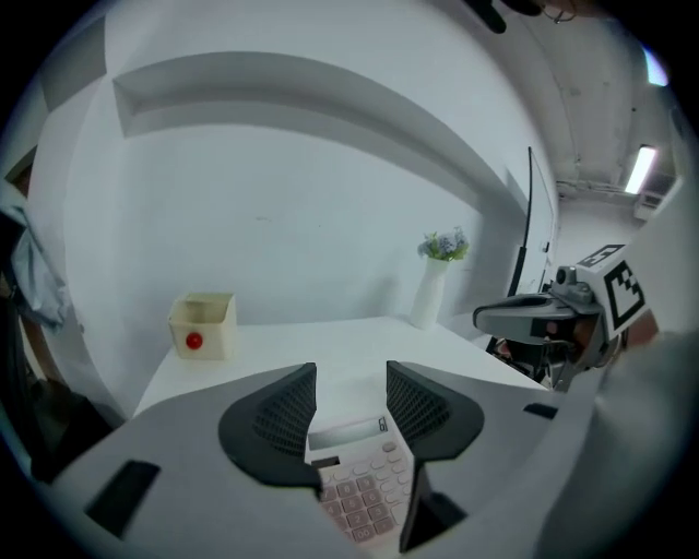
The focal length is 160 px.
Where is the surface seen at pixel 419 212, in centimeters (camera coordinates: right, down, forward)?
(31.4, -29.8, 67.8)

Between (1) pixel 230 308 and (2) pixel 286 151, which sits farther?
(2) pixel 286 151

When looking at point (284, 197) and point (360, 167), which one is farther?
point (360, 167)

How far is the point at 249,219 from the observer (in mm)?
441

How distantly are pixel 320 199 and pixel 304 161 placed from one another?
139mm

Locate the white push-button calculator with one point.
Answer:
(355, 482)

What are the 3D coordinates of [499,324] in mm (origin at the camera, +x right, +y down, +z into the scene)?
(156, 49, 134)

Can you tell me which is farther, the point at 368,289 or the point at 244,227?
the point at 368,289

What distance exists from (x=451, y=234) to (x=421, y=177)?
0.369 metres

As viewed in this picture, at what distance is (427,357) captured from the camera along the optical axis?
15.17 inches

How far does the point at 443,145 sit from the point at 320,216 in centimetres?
64.9

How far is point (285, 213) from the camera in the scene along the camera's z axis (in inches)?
18.88

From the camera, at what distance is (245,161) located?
387 mm

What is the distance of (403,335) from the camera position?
0.486 metres

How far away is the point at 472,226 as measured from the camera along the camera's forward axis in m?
0.868

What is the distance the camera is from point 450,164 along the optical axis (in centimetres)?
68.1

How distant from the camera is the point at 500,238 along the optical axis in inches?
42.69

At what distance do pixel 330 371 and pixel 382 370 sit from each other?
0.115m
